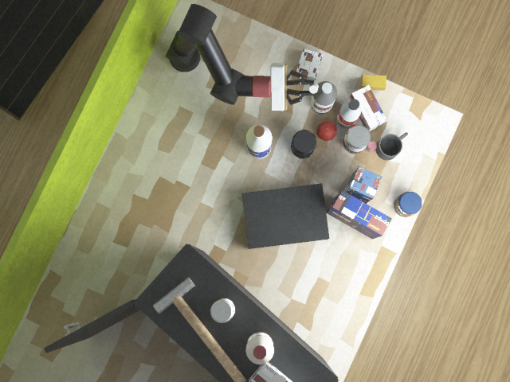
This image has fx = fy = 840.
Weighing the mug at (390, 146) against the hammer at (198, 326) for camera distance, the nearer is the hammer.
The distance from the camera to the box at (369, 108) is 2.56m.
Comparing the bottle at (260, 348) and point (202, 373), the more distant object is point (202, 373).
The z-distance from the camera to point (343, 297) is 2.58m.
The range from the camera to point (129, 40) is 2.35m.
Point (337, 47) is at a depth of 3.41m.
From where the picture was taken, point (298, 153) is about 2.54m away.
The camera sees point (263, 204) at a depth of 2.55m.
